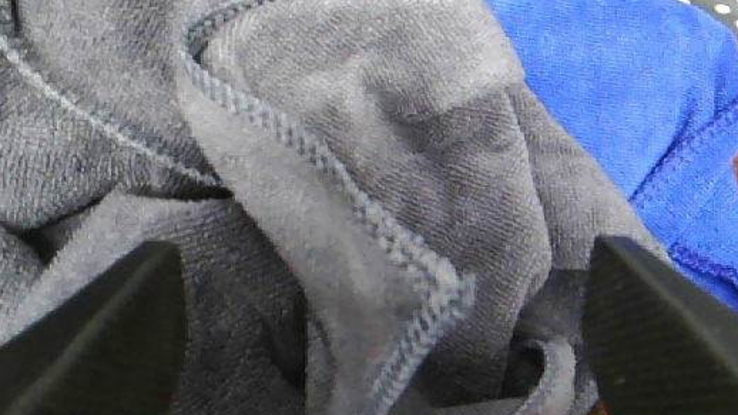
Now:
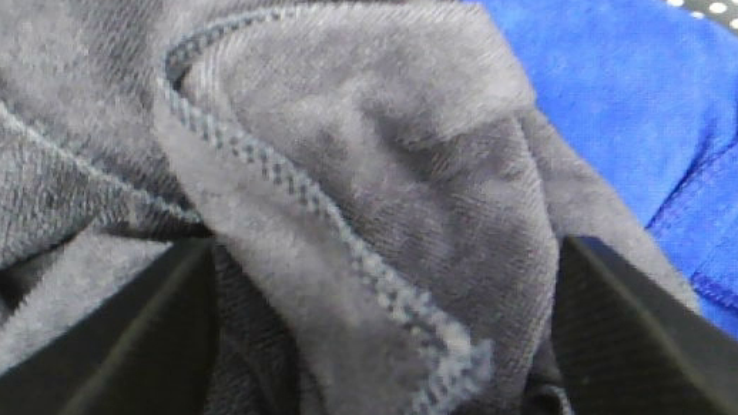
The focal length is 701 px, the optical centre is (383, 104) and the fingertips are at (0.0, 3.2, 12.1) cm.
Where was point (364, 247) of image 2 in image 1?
[366, 198]
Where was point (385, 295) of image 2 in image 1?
[384, 238]
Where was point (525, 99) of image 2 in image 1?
[514, 76]
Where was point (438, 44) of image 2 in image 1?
[434, 24]
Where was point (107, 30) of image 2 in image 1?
[131, 8]
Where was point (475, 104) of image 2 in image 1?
[468, 80]
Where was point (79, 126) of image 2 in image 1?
[106, 96]
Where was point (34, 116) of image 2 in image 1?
[66, 86]
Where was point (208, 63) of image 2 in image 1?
[225, 39]
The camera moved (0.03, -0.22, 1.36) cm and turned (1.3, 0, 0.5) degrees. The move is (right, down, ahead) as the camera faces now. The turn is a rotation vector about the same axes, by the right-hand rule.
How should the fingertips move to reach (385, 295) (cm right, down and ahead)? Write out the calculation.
In image 1: (384, 238)
Lens distortion: small
Without the rotation = (384, 238) rotated by (-1.3, 0, -0.5) degrees = (385, 255)
Disparity in y = 255 - 295 = -40 px
Pixels from centre = 255 - 104 = 151 px
Depth = (focal length * move down - pixels from centre * move ahead) / disparity = (701 * (-0.22) - 151 * 1.36) / (-40) = (-154.22 - 205.36) / (-40) = -359.58 / (-40) = 9.0 cm
Right of the camera = (x - centre x) * depth / focal length = (385 - 383) * 9.0 / 701 = 0.0 cm
Down from the camera = (y - centre y) * depth / focal length = (295 - 104) * 9.0 / 701 = 2.5 cm
Offset = (right, down, depth) - fingertips = (0.0, 2.5, 9.0) - (0.0, 3.2, 12.1) = (0.0, -0.7, -3.1) cm
Between the fingers? maybe
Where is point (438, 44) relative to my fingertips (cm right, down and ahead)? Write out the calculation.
In image 1: (434, 24)
Lens distortion: small
Without the rotation = (434, 24) rotated by (-1.3, 0, -0.5) degrees = (433, 40)
Disparity in x = 433 - 438 = -5 px, too small to triangulate
Depth: about 16.3 cm
Right of the camera = (x - centre x) * depth / focal length = (438 - 383) * 16.3 / 701 = 1.3 cm
Down from the camera = (y - centre y) * depth / focal length = (44 - 104) * 16.3 / 701 = -1.4 cm
Offset = (right, down, depth) - fingertips = (1.3, -1.4, 16.3) - (0.0, 3.2, 12.1) = (1.3, -4.6, 4.2) cm
Between the fingers? no
